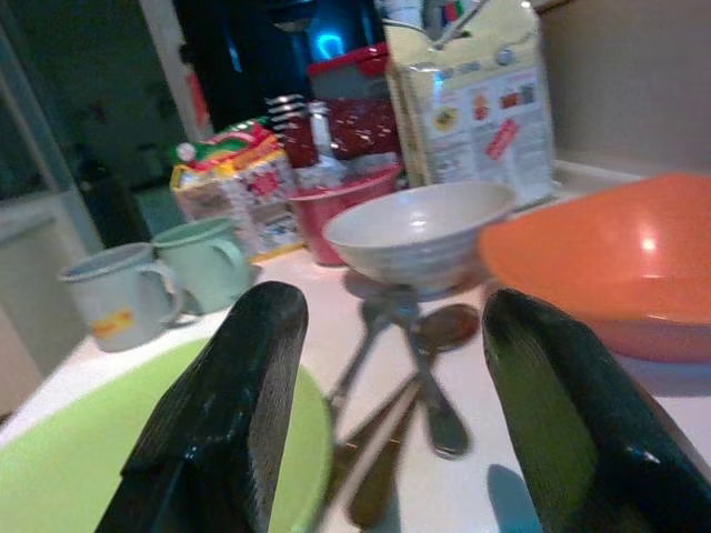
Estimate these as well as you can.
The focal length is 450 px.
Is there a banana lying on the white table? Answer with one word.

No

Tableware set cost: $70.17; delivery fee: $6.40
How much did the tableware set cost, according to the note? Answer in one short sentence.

The tableware set cost $70.17.

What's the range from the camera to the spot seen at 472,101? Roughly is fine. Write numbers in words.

Forty-four centimetres

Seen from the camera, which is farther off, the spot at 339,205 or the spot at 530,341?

The spot at 339,205

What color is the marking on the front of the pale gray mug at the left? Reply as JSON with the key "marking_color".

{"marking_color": "orange-yellow"}

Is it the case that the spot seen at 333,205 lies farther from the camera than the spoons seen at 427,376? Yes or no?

Yes

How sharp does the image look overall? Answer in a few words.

Somewhat blurry and grainy

